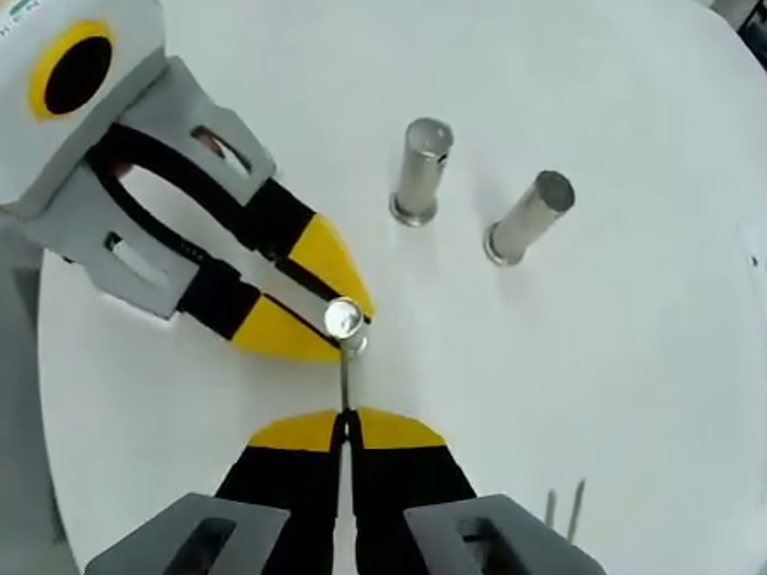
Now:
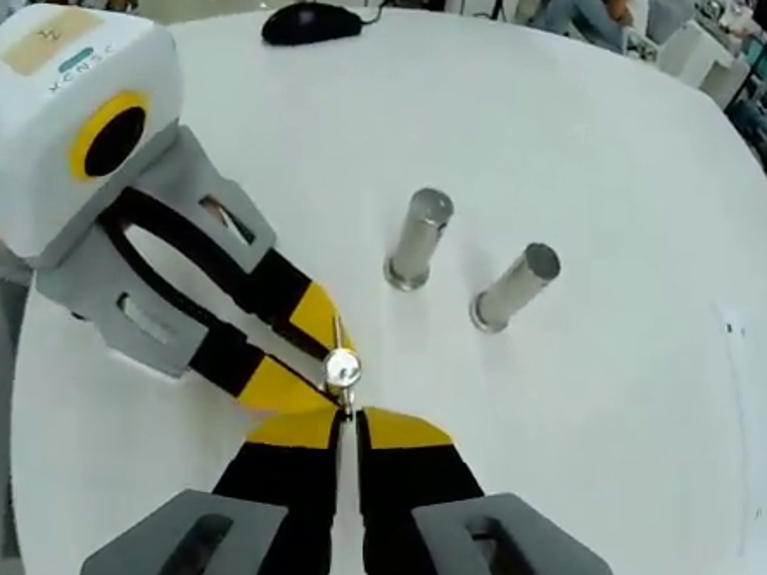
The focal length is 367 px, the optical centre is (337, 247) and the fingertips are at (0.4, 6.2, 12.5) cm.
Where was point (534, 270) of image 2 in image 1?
[547, 200]
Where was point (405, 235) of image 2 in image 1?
[405, 170]
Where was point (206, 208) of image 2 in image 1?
[200, 139]
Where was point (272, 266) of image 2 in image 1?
[270, 198]
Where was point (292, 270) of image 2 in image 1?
[293, 201]
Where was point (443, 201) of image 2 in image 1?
[441, 130]
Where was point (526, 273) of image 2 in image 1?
[538, 204]
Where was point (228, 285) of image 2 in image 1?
[228, 220]
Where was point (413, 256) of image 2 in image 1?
[417, 191]
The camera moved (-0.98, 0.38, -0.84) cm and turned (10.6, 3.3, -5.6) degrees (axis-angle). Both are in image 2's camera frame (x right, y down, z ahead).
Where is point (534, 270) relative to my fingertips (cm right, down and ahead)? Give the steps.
Match in image 1: (547, 200)
Lens distortion: too large to triangulate
Depth ~ 14.3 cm
Right of the camera ~ 8.6 cm
Down from the camera ~ 1.0 cm
From the fingertips = (right, down, depth) - fingertips = (8.6, 1.0, 14.3) - (0.4, 6.2, 12.5) = (8.2, -5.2, 1.8) cm
Between the fingers? no
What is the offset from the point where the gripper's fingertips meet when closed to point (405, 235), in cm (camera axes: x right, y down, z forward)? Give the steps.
Match in image 1: (405, 170)
Lens distortion: small
With the camera's turn undone = (405, 170) rotated by (-10.6, -3.3, 5.6) degrees = (386, 245)
Disparity in x = 386 - 405 = -19 px
Pixels from centre = 386 - 337 = 49 px
Depth = (focal length * move right - pixels from centre * move ahead) / disparity = (367 * (-0.98) - 49 * (-0.84)) / (-19) = (-359.66 - (-41.16)) / (-19) = -318.5 / (-19) = 16.8 cm
Right of the camera = (x - centre x) * depth / focal length = (405 - 337) * 16.8 / 367 = 3.1 cm
Down from the camera = (y - centre y) * depth / focal length = (235 - 247) * 16.8 / 367 = -0.5 cm
From the fingertips = (right, down, depth) - fingertips = (3.1, -0.5, 16.8) - (0.4, 6.2, 12.5) = (2.7, -6.7, 4.3) cm
Between the fingers? no
